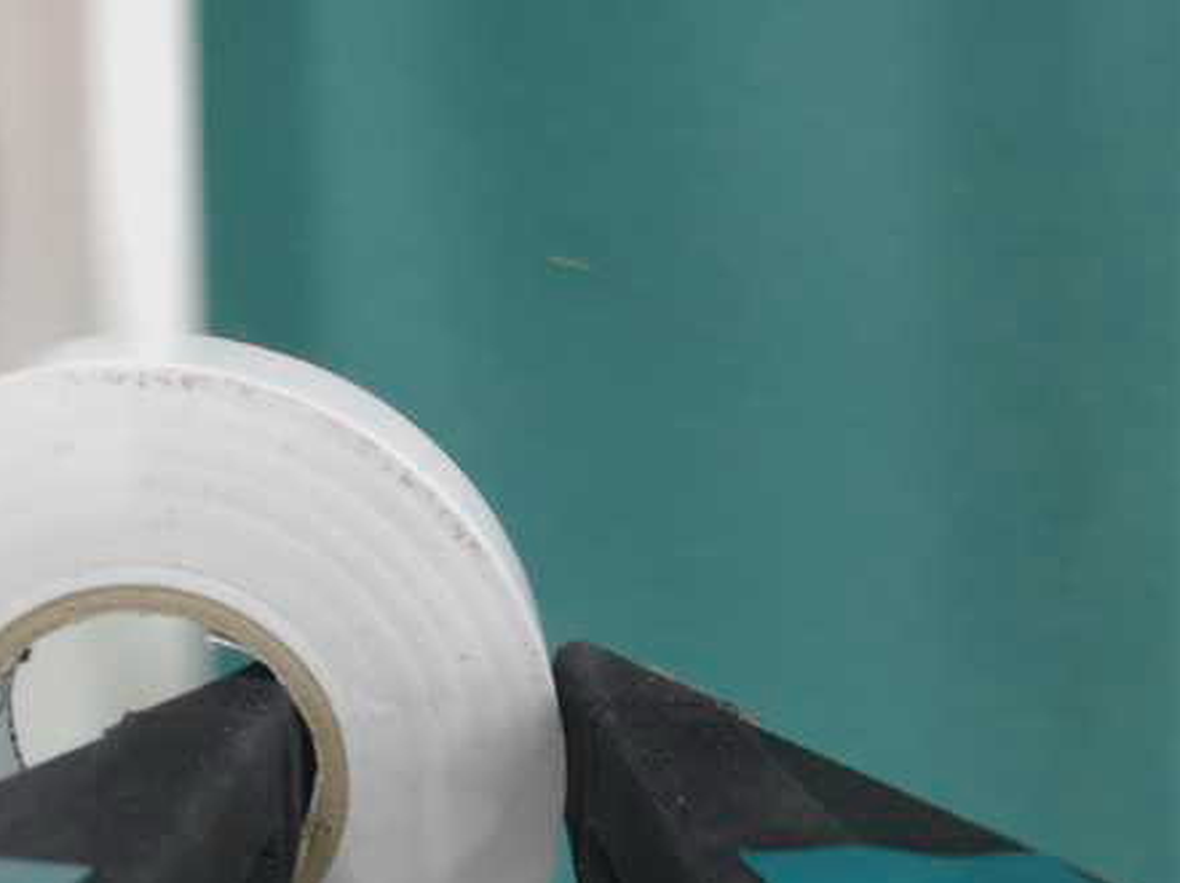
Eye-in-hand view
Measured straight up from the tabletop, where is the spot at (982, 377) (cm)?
0.0 cm
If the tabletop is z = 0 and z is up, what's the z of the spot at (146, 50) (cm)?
4.2 cm
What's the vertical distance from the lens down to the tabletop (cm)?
23.5 cm
